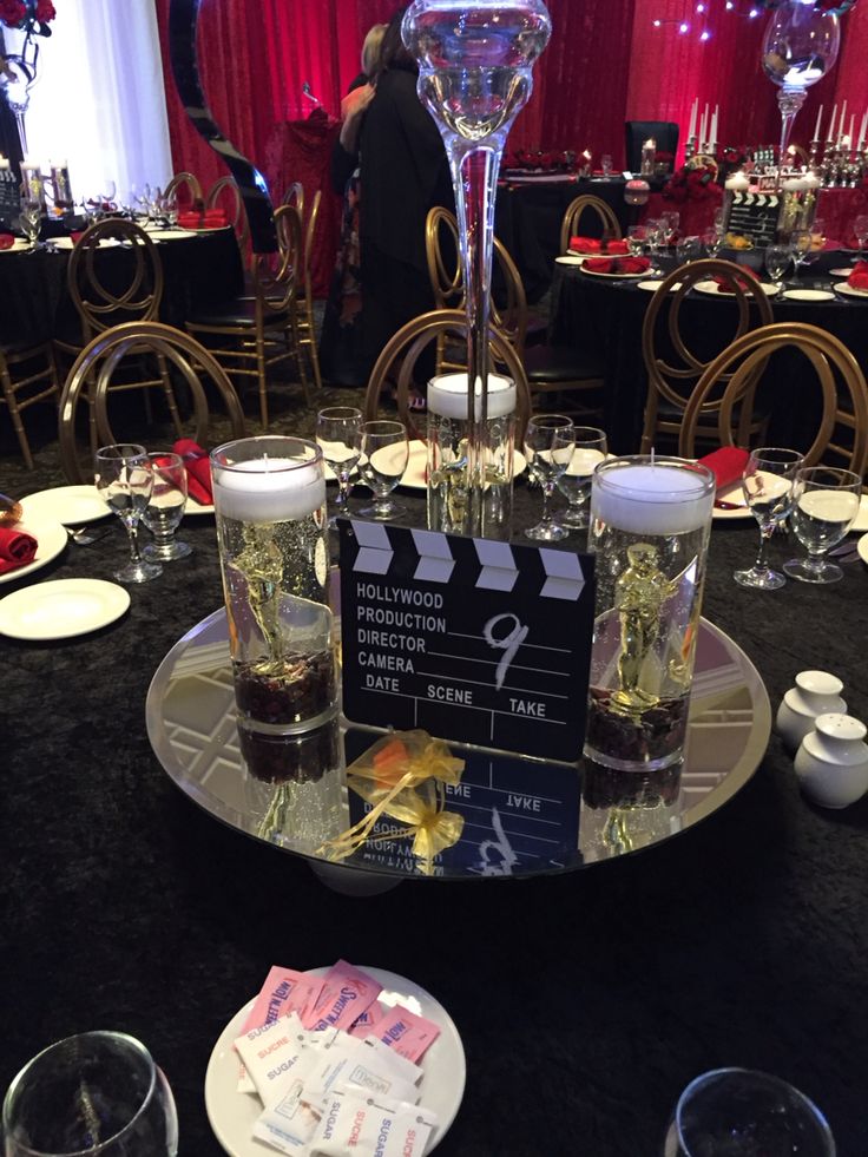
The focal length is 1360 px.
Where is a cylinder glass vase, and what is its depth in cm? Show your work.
Position in the image: (646, 606)
Opposite edges: (635, 769), (656, 458)
Size in the image = √((656 − 635)² + (769 − 458)²) = 312 px
True size ≈ 21.7 cm
Depth = focal length × true size ÷ size in the image = 1360 × 21.7 ÷ 312 = 94.6 cm
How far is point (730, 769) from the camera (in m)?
0.95
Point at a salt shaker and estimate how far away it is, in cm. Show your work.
Position in the image: (808, 705)
Opposite edges: (781, 737), (833, 675)
Size in the image = √((833 − 781)² + (737 − 675)²) = 81 px
True size ≈ 6.1 cm
Depth = focal length × true size ÷ size in the image = 1360 × 6.1 ÷ 81 = 102.4 cm
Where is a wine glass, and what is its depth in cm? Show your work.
Position in the image: (768, 506)
Opposite edges: (758, 589), (775, 446)
Size in the image = √((775 − 758)² + (589 − 446)²) = 144 px
True size ≈ 13.7 cm
Depth = focal length × true size ÷ size in the image = 1360 × 13.7 ÷ 144 = 129.4 cm
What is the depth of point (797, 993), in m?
0.83
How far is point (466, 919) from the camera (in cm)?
88.7
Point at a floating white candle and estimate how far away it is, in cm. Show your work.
Position in the image: (652, 497)
Opposite edges: (591, 494), (714, 499)
Size in the image = √((714 − 591)² + (499 − 494)²) = 123 px
True size ≈ 8.2 cm
Depth = focal length × true size ÷ size in the image = 1360 × 8.2 ÷ 123 = 90.7 cm
